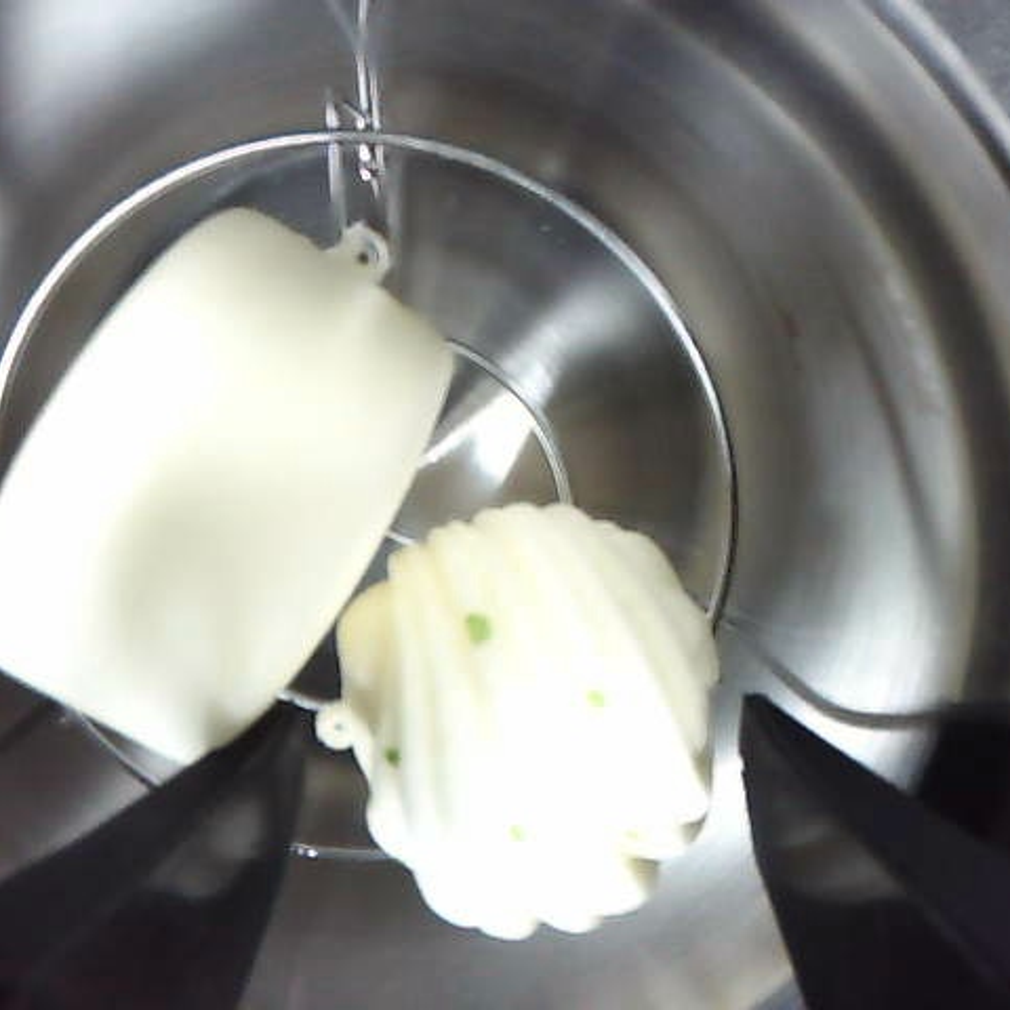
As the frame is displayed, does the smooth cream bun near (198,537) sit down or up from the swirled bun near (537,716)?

up

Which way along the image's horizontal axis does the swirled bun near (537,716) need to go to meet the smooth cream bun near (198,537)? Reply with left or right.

left

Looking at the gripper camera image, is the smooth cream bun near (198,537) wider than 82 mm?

no

